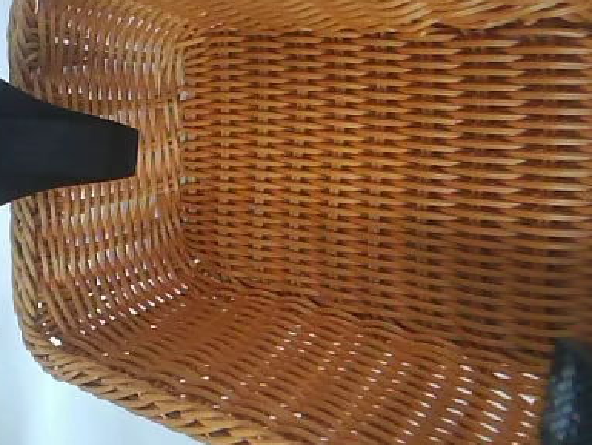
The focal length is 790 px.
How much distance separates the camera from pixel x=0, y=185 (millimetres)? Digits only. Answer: 272
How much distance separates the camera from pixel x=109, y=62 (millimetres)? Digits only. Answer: 353
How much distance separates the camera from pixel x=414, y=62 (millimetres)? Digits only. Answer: 302
